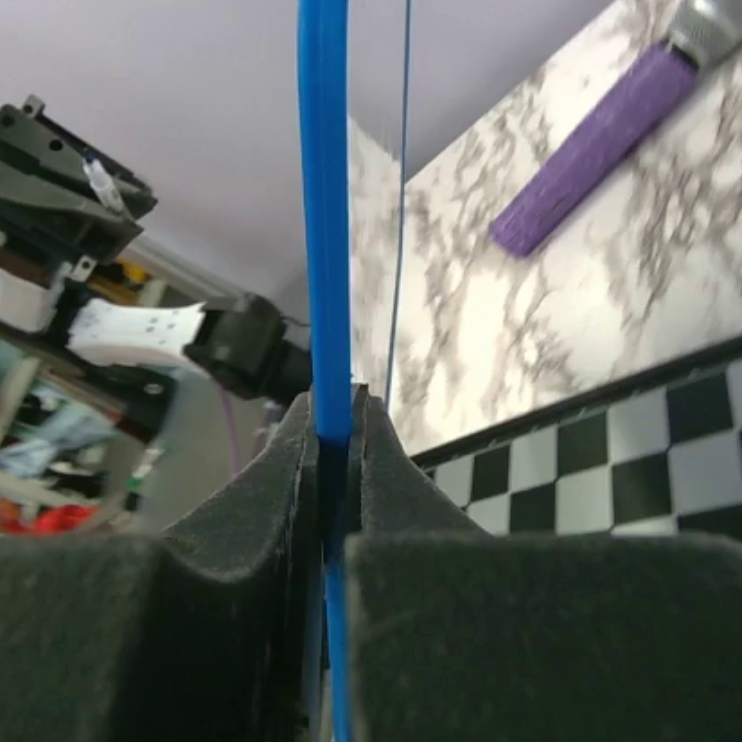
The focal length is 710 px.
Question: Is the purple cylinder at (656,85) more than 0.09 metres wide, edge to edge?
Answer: nope

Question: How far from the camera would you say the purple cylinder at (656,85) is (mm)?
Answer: Around 492 millimetres.

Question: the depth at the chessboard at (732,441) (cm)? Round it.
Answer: Somewhere near 33 centimetres.

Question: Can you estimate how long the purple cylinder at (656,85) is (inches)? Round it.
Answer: Maybe 7 inches.

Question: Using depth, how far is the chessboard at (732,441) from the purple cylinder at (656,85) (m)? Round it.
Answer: Roughly 0.27 metres.

